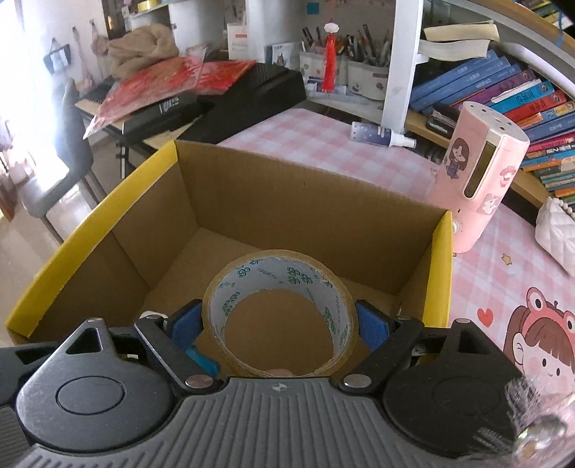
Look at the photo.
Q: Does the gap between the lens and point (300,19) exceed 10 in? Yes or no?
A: Yes.
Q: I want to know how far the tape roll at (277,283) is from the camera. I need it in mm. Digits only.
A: 166
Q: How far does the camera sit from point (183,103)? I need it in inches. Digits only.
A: 17.0
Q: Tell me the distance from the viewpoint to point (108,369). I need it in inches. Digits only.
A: 2.1
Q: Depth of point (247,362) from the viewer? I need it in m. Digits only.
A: 0.212
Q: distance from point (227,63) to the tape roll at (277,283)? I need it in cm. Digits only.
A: 61.5
